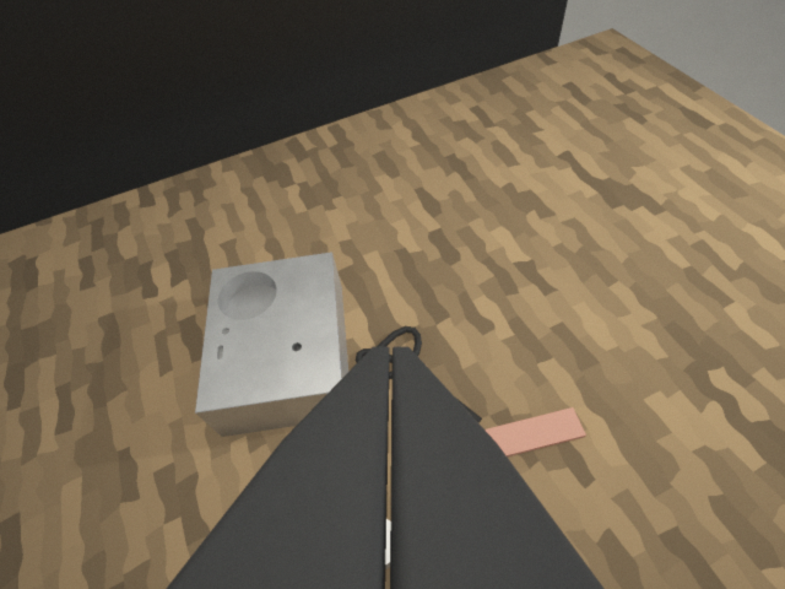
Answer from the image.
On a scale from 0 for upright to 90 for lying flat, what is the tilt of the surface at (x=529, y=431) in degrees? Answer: 90
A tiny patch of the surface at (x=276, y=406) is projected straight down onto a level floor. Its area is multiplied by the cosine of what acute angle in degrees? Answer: 89
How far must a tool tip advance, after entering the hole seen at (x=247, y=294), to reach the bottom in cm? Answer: 2.1
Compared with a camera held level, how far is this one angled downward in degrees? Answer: 55
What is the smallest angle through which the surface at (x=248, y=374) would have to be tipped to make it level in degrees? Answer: 0
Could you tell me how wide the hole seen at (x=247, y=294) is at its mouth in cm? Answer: 5.2
